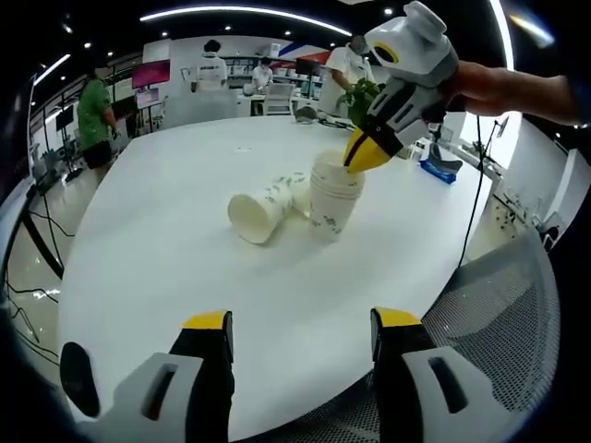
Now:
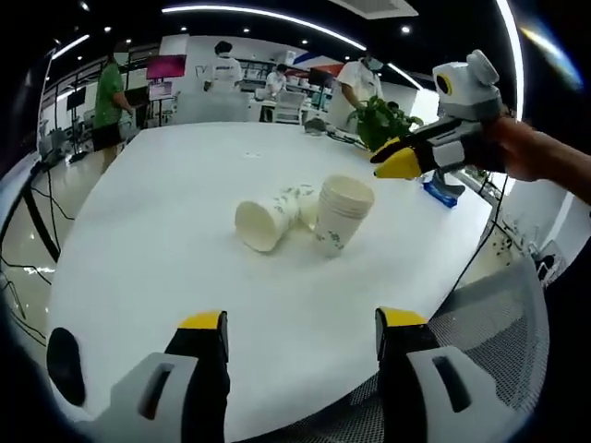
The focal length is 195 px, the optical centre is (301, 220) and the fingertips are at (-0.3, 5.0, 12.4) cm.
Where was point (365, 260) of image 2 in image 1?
[363, 243]
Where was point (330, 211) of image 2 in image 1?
[322, 195]
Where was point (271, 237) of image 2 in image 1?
[265, 228]
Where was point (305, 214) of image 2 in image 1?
[299, 202]
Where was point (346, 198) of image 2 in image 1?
[337, 179]
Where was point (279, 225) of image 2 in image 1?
[272, 215]
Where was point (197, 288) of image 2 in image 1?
[197, 288]
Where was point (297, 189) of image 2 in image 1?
[289, 178]
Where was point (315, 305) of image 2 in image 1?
[314, 292]
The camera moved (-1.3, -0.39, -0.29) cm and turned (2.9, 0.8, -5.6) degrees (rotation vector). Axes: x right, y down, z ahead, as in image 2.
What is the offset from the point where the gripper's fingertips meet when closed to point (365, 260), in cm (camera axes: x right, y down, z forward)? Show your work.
Match in image 1: (363, 243)
Lens distortion: small
Without the rotation = (363, 243) rotated by (-2.9, -0.8, 5.6) degrees = (357, 259)
Shift in x = 357 - 365 = -8 px, too small to triangulate
Depth by eye ≈ 30.6 cm
Right of the camera ≈ 10.5 cm
Down from the camera ≈ 6.6 cm
Offset = (right, down, depth) - fingertips = (10.5, 6.6, 30.6) - (-0.3, 5.0, 12.4) = (10.8, 1.6, 18.2) cm
Would closing now pinch that exact spot? no
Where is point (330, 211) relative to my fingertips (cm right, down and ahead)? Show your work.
Match in image 1: (322, 195)
Lens distortion: small
Without the rotation = (322, 195) rotated by (-2.9, -0.8, 5.6) degrees = (321, 207)
Shift in x = 321 - 330 = -9 px, too small to triangulate
Depth by eye ≈ 25.5 cm
Right of the camera = (x - centre x) * depth / focal length = (330 - 301) * 25.5 / 195 = 3.8 cm
Down from the camera = (y - centre y) * depth / focal length = (211 - 220) * 25.5 / 195 = -1.2 cm
Offset = (right, down, depth) - fingertips = (3.8, -1.2, 25.5) - (-0.3, 5.0, 12.4) = (4.1, -6.2, 13.1) cm
Would closing now pinch that exact spot? no
